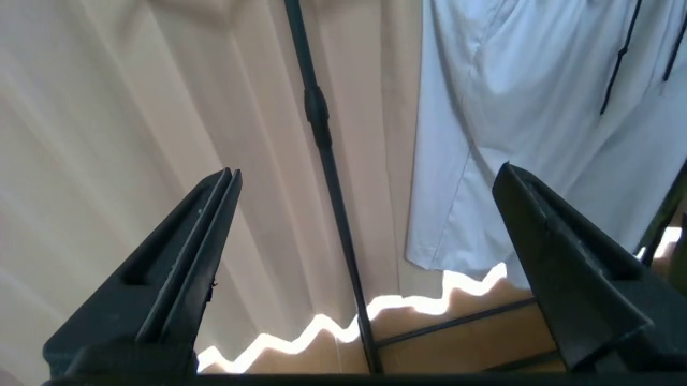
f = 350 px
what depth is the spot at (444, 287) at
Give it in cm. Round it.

117

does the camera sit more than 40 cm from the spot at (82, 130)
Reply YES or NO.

YES.

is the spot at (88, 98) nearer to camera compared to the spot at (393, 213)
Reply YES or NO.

YES.

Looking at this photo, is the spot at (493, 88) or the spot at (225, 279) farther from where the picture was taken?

spot at (225, 279)

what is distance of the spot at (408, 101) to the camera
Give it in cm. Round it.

67

